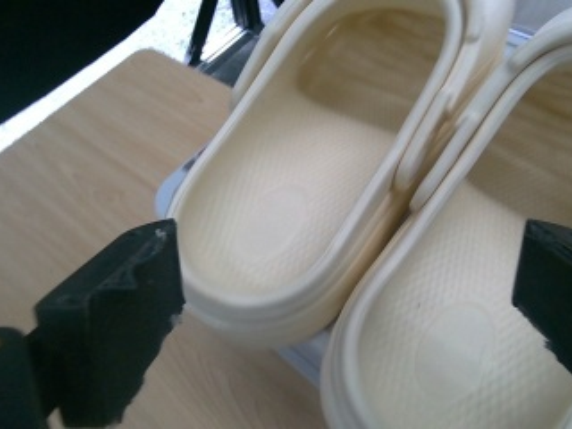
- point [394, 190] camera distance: 15.7 cm
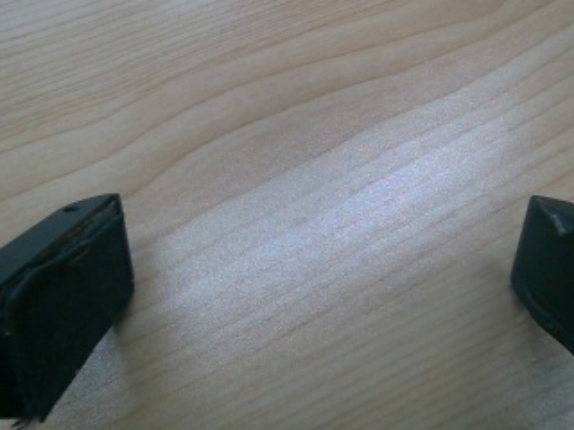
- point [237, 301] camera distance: 9.9 cm
